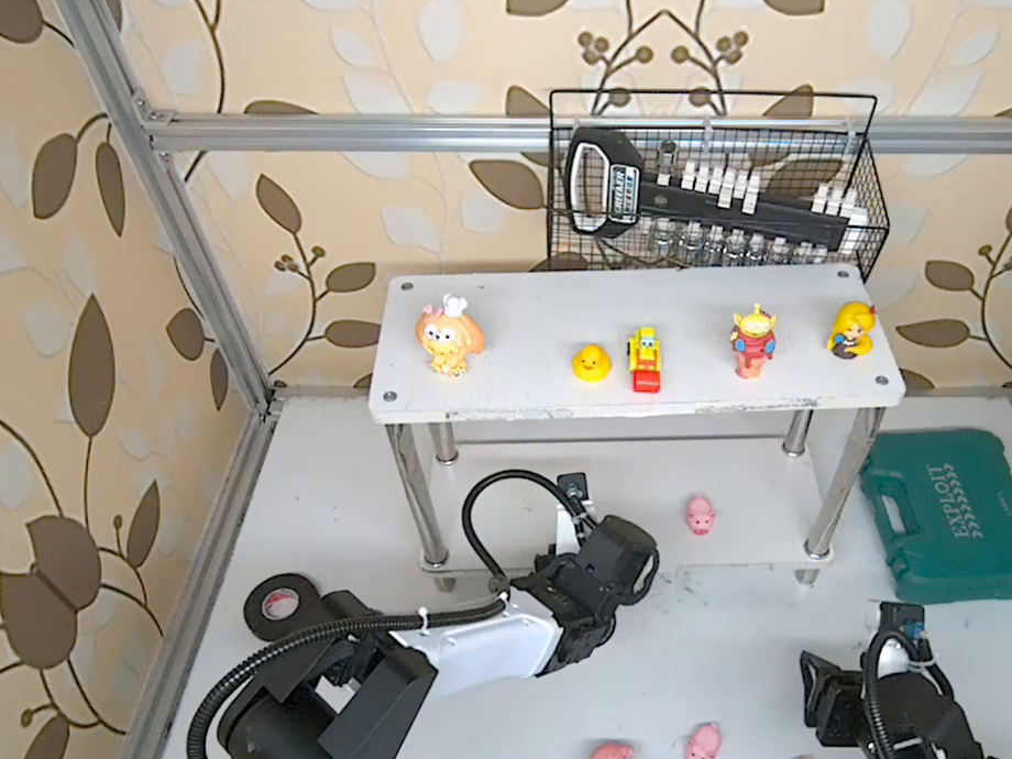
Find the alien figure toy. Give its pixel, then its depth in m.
(754, 339), 0.719 m
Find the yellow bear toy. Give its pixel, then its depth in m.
(851, 336), 0.760 m
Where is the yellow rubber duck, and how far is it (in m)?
(592, 362), 0.739 m
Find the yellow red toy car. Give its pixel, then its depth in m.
(645, 347), 0.750 m
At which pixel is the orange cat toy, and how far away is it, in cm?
(448, 338), 72.5 cm
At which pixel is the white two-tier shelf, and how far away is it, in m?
(580, 356), 0.746 m
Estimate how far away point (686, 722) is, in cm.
89.6
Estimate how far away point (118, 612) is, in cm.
93.0
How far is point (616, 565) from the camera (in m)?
0.73
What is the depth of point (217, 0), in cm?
84.2
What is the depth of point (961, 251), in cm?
106.3
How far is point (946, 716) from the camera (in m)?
0.60
